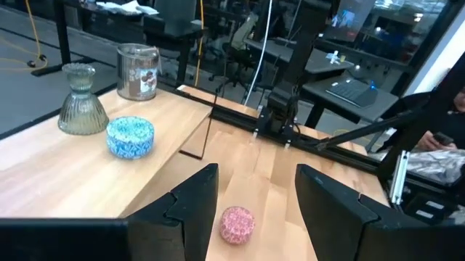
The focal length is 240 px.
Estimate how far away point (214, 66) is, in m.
3.62
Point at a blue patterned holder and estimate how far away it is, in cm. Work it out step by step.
Location: (129, 130)
Edge pixels: (107, 138), (153, 138)
Size in the image = 153 − 107 = 46 px
True size ≈ 5.8 cm
Depth = focal length × true size ÷ size in the image = 240 × 5.8 ÷ 46 = 30.3 cm
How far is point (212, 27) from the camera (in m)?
3.46
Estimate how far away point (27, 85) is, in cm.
214.0
